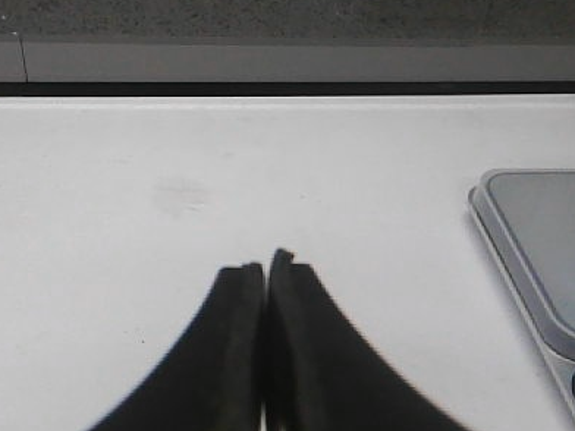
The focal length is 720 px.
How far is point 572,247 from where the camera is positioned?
434 millimetres

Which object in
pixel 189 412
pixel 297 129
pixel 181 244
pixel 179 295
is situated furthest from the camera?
pixel 297 129

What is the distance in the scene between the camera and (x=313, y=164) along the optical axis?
52.4 centimetres

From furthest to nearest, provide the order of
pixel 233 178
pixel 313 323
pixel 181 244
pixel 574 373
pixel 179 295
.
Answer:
pixel 233 178, pixel 181 244, pixel 179 295, pixel 574 373, pixel 313 323

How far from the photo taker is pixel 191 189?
1.602ft

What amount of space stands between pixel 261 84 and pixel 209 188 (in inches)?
5.22

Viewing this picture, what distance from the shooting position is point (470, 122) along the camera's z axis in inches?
23.28

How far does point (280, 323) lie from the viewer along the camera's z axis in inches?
3.87

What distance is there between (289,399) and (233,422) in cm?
1.9

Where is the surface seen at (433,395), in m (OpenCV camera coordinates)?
(0.075, 0.091, 0.386)

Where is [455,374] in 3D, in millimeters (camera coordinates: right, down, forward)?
(89, 84, 398)

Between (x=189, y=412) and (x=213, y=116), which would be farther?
(x=213, y=116)

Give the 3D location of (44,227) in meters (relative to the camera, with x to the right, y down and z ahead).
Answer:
(-0.150, 0.008, 0.445)

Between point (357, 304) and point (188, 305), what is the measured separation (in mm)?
97

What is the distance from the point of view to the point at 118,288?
16.37 inches

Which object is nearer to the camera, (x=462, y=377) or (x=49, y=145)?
(x=462, y=377)

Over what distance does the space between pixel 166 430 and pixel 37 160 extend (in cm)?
45.7

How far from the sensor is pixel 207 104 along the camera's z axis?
0.570 metres

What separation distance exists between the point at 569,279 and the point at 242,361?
1.202 feet

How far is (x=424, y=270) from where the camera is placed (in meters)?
0.455

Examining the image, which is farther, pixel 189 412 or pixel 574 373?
pixel 574 373

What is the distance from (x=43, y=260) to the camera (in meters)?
0.425
